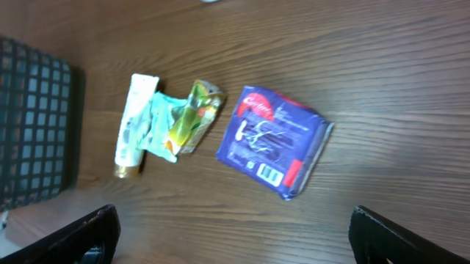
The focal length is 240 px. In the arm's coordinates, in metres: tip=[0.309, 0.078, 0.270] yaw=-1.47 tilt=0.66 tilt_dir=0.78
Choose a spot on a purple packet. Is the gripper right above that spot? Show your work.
Purple packet: at (277, 132)
Where the gripper would land: (319, 166)
Gap right in the image ≈ -0.044 m
Gap up in the image ≈ 0.049 m
Image right, in the arm's axes = (cos(yaw), sin(yaw)) = (cos(-1.47), sin(-1.47)) = (0.101, -0.995)
Image up, in the arm's axes = (-sin(yaw), cos(yaw)) = (0.995, 0.101)
Move = gap right × image right + gap up × image up = -0.044 × (0.101, -0.995) + 0.049 × (0.995, 0.101) = (0.044, 0.049) m
Target = tip + move = (0.309, 0.078) + (0.044, 0.049) = (0.353, 0.127) m
Length of the move = √(0.044² + 0.049²) = 0.066 m
Lined up (within 0.02 m)? 0.066 ≥ 0.02, so no
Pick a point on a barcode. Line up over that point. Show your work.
Barcode: at (272, 175)
Where the gripper would land: (319, 166)
Gap right in the image ≈ -0.053 m
Gap up in the image ≈ -0.010 m
Image right, in the arm's axes = (cos(yaw), sin(yaw)) = (cos(-1.47), sin(-1.47)) = (0.101, -0.995)
Image up, in the arm's axes = (-sin(yaw), cos(yaw)) = (0.995, 0.101)
Move = gap right × image right + gap up × image up = -0.053 × (0.101, -0.995) + (-0.010) × (0.995, 0.101) = (-0.015, 0.052) m
Target = tip + move = (0.309, 0.078) + (-0.015, 0.052) = (0.294, 0.130) m
Length of the move = √((-0.015)² + 0.052²) = 0.054 m
Lined up to begin with (within 0.02 m)? 0.054 ≥ 0.02, so no
